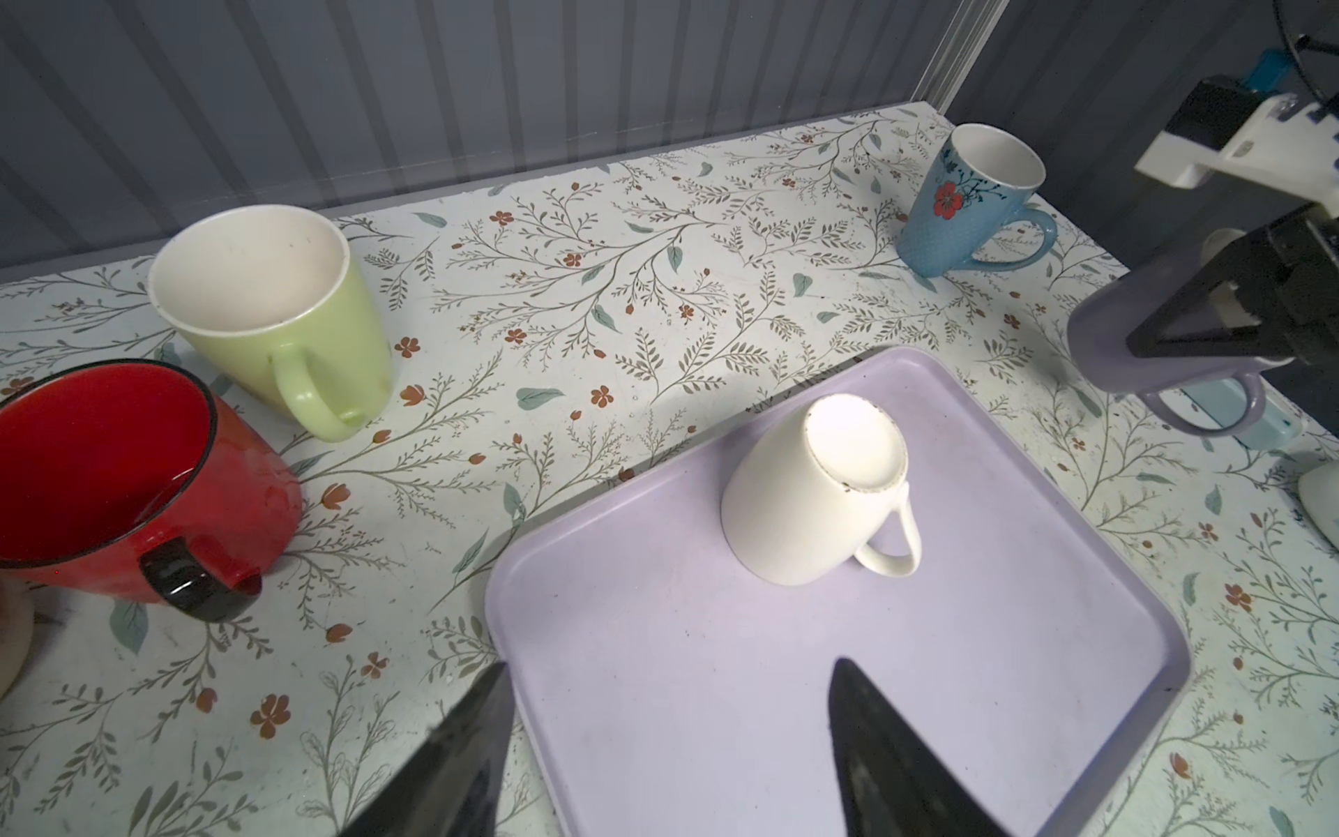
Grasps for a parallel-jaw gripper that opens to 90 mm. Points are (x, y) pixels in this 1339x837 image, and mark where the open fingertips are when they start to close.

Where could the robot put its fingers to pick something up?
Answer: [[226, 389], [379, 278]]

